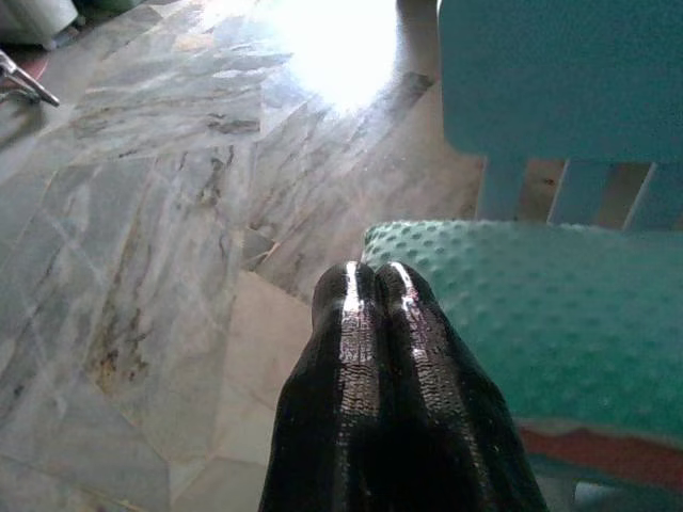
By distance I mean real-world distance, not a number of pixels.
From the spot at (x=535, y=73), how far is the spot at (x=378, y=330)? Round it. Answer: About 45 cm apart.
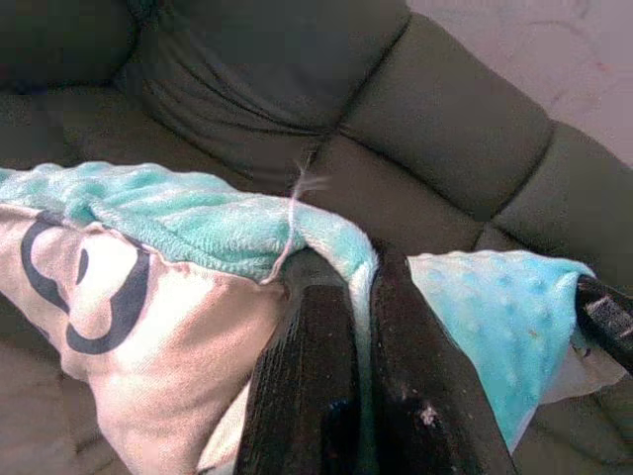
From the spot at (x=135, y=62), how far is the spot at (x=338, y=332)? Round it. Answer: About 105 cm apart.
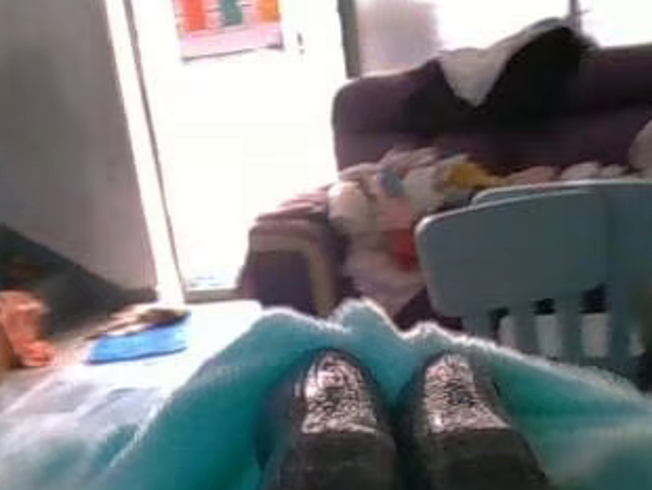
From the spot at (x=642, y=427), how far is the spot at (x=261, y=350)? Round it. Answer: About 4 cm apart.
